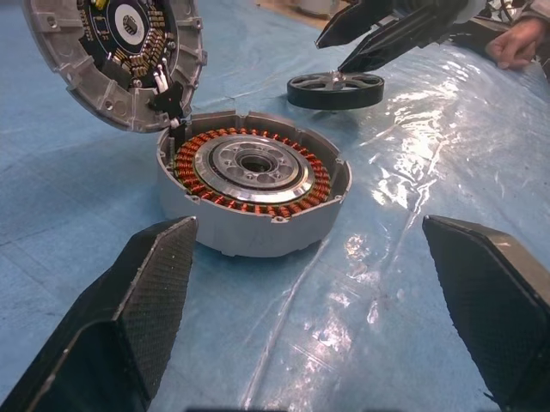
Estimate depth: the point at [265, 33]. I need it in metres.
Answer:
Approximately 0.475 m.
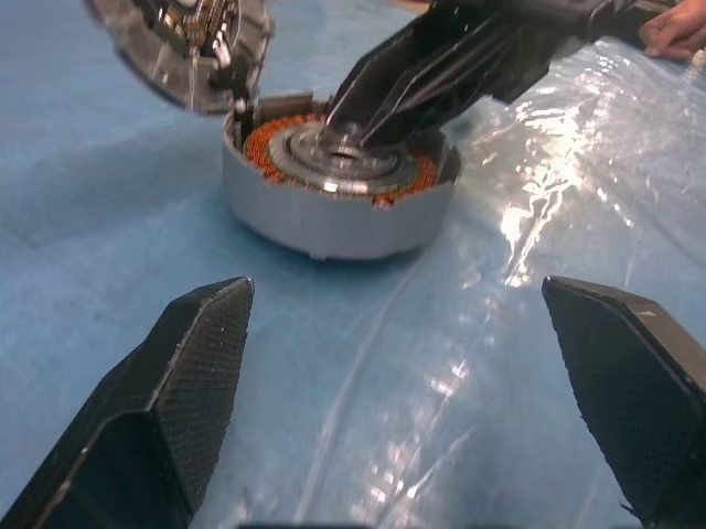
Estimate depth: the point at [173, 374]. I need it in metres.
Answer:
Approximately 0.064 m.
